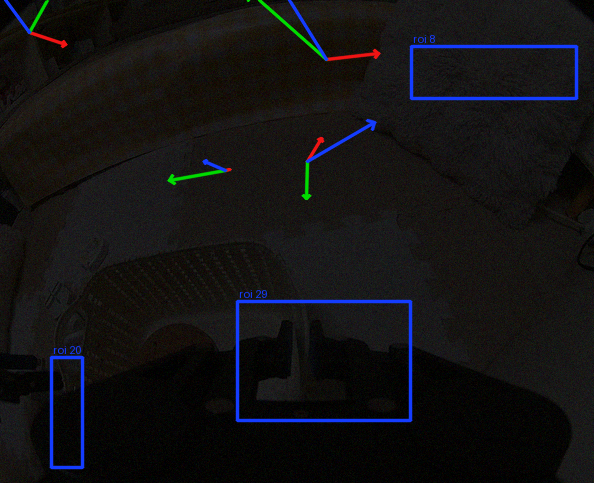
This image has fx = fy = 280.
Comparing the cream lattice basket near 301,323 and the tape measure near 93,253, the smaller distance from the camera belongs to the cream lattice basket.
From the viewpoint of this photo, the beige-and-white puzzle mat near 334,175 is 37.0 centimeters away.
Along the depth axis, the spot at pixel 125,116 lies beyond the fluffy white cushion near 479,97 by 13.8 centimeters.
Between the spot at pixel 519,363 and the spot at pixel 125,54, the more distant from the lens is the spot at pixel 125,54.
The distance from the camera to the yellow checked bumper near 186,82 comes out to 36.0 centimeters.
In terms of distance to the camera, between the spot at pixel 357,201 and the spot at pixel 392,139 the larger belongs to the spot at pixel 392,139.
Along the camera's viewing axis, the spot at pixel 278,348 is 9.8 centimeters out.
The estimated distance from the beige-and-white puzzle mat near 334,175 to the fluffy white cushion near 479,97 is 22.6 centimeters.
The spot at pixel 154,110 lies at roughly 39.1 centimeters from the camera.
